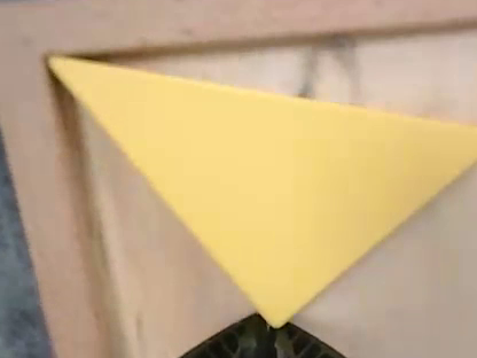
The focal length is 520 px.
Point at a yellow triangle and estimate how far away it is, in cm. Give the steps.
Pixel: (272, 193)
Edges: (242, 291), (275, 95)
Apparent size = √((275 - 242)² + (291 - 95)²) = 199 px
True size ≈ 4.4 cm
Depth = focal length · true size / apparent size = 520 · 4.4 / 199 = 11.5 cm
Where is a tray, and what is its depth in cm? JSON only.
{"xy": [24, 215], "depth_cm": 10.5}
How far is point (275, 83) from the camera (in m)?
0.113
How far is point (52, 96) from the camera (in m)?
0.102
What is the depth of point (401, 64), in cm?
11.9
